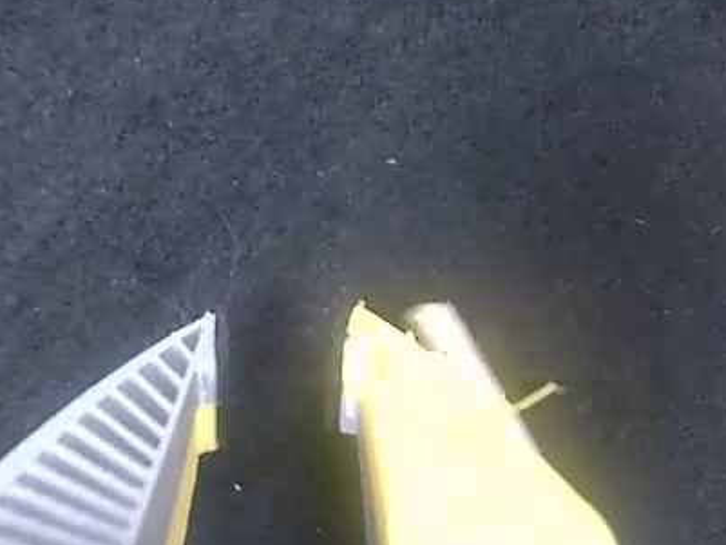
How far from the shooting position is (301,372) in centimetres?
14.3

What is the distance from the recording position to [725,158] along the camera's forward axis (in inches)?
6.41

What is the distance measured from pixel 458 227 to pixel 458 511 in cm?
7.1

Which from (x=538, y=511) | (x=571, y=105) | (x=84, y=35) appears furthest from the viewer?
(x=571, y=105)

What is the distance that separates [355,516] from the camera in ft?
0.48

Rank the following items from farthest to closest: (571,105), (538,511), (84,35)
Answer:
(571,105) → (84,35) → (538,511)

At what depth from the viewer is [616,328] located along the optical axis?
15.9 cm

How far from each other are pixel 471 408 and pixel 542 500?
1.7 centimetres

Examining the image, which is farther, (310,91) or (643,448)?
(643,448)

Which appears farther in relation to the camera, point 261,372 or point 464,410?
point 261,372

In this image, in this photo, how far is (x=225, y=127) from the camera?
135mm

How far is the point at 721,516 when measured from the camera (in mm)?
168

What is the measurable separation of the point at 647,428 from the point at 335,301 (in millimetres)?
66

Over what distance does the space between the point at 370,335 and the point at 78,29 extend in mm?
67

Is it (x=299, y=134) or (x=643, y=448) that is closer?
(x=299, y=134)

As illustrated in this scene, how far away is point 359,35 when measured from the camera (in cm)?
14.0

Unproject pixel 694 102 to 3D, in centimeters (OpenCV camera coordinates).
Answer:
(6.3, -3.2, 16.0)

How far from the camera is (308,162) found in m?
0.14

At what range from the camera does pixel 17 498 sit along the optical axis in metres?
0.09

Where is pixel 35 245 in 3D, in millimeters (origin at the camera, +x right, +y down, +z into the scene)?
(-52, -4, 129)

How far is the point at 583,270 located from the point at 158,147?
0.264ft

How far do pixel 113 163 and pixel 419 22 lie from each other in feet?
0.19

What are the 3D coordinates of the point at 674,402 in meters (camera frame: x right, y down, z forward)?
(0.059, 0.025, 0.164)
